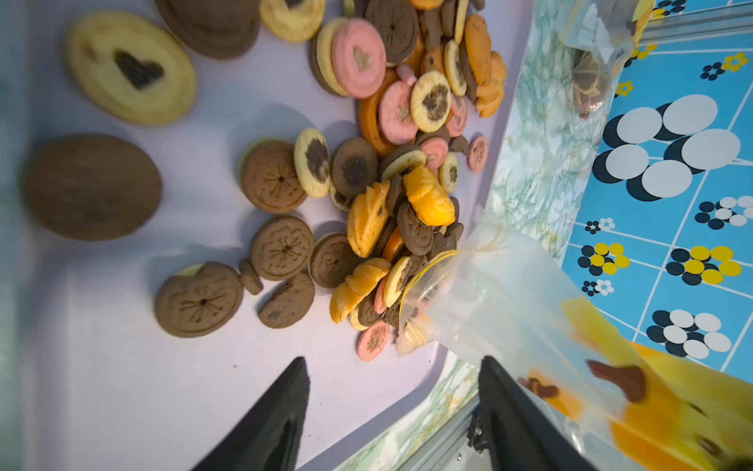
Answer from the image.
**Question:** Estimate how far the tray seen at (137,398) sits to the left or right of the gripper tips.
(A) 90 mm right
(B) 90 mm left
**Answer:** (B)

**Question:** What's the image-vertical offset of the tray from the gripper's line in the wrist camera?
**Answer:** 7 mm down

